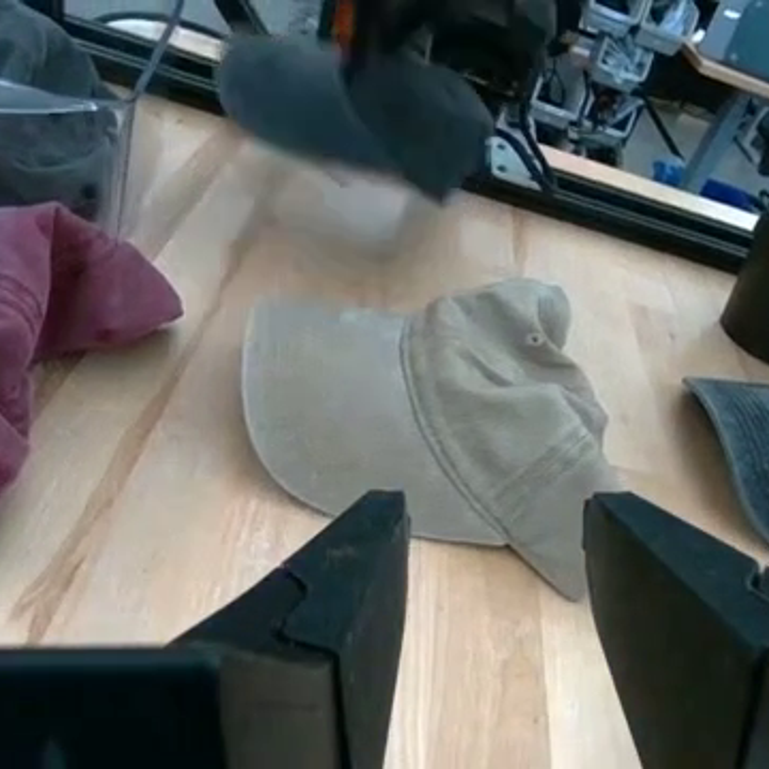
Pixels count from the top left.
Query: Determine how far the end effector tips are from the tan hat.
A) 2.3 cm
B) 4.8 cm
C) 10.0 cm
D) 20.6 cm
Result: D)
